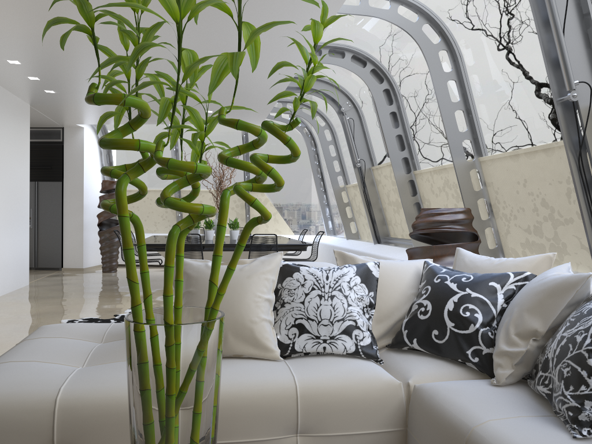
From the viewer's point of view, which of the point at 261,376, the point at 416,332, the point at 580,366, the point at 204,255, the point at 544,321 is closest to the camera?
the point at 580,366

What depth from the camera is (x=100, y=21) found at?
4.65 metres

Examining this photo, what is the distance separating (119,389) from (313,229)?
9665 mm

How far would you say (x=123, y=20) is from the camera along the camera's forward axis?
3.13ft

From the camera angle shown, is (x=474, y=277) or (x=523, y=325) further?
(x=474, y=277)

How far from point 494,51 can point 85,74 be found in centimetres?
481

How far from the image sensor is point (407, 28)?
15.9 ft

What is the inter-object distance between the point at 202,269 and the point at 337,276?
2.23 feet

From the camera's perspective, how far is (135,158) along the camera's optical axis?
11350mm

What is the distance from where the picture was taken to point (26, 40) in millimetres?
5181

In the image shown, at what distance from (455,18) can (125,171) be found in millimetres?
4295

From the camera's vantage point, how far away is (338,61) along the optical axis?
20.7 feet

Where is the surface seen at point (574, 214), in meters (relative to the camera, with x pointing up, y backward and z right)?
(0.06, -3.92, 2.13)

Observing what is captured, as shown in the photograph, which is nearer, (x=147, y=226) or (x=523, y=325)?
(x=523, y=325)

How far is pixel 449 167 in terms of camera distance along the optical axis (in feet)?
18.3

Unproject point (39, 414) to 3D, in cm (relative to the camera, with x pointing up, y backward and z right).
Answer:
(-71, -189, -95)

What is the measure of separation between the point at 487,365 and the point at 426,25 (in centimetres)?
385

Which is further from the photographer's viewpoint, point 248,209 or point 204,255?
point 248,209

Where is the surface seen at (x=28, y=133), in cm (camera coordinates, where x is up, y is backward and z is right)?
(142, -819, -428)

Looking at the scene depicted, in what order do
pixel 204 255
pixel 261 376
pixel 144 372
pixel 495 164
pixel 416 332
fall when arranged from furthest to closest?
pixel 204 255 > pixel 495 164 > pixel 416 332 > pixel 261 376 > pixel 144 372

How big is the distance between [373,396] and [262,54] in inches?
171

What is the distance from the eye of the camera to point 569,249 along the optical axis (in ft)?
13.4

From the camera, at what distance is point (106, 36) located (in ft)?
16.5
